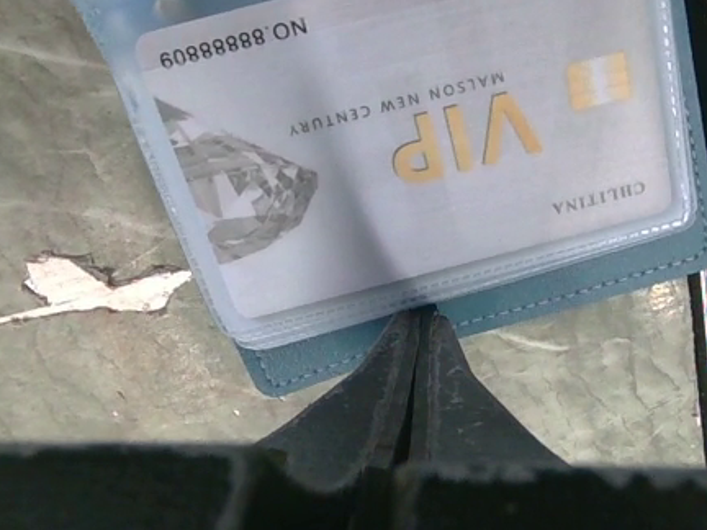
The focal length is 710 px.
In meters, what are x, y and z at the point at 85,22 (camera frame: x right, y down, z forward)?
(-0.043, -0.040, 0.121)

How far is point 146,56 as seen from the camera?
120mm

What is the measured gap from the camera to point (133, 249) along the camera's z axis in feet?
0.491

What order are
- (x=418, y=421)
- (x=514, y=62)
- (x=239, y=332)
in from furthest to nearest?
1. (x=239, y=332)
2. (x=514, y=62)
3. (x=418, y=421)

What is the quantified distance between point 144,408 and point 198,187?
6.0 centimetres

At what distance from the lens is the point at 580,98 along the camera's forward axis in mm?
120

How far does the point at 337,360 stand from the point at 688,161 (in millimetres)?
80

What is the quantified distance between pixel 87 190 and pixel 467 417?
0.093 meters

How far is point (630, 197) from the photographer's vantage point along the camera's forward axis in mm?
127

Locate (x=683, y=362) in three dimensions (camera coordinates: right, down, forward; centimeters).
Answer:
(7.8, 2.3, 15.8)

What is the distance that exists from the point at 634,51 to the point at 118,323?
0.116m

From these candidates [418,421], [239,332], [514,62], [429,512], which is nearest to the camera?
[429,512]

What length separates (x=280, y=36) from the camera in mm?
118

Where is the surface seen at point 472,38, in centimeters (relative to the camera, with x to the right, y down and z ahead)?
(2.0, -3.8, 11.7)

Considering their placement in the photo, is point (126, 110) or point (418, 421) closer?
point (418, 421)

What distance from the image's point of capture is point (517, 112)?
0.122m

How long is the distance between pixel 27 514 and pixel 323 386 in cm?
12.7

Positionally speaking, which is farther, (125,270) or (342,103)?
(125,270)

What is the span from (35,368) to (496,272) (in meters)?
0.100

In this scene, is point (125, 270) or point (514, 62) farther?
point (125, 270)

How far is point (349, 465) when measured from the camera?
0.243ft

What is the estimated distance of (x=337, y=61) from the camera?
120 millimetres

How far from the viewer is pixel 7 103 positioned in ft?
0.455
